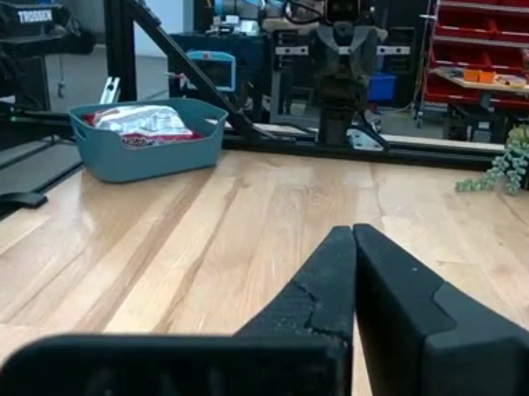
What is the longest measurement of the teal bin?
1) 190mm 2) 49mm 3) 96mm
1) 190mm
